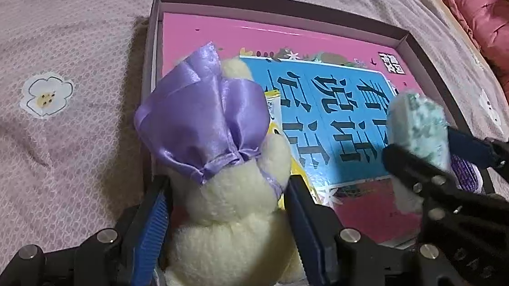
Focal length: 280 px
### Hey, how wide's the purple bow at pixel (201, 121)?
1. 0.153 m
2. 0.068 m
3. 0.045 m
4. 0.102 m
3

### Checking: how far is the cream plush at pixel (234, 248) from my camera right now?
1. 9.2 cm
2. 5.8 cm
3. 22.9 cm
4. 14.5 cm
1

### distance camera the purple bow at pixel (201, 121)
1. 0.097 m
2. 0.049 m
1

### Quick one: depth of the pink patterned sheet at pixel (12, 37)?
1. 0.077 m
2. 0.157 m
2

